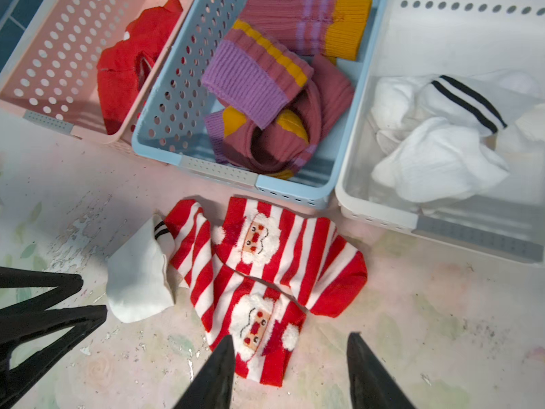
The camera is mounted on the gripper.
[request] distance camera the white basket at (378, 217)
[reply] 17.5 centimeters
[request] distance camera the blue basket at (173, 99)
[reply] 27.7 centimeters
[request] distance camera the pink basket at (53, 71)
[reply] 34.8 centimeters
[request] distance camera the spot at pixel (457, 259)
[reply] 22.7 centimeters
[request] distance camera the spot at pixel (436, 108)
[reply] 22.6 centimeters
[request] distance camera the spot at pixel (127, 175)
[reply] 34.6 centimeters
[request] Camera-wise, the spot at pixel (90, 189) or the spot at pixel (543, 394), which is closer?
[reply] the spot at pixel (543, 394)
